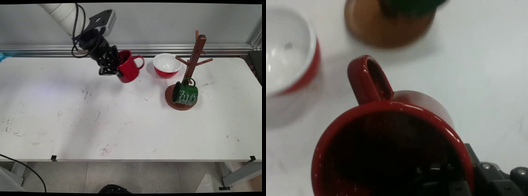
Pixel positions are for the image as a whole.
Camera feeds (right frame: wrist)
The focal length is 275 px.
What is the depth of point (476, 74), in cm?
39.4
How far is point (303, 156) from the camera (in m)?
0.406
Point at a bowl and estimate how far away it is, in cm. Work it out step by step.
Pixel: (288, 50)
Edges: (292, 10), (292, 91)
Span in pixels = 91 - 10 = 81 px
Actual span ≈ 11.9 cm
Distance from the camera = focal length × actual span / span in pixels = 275 × 11.9 / 81 = 40.4 cm
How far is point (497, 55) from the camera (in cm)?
39.6
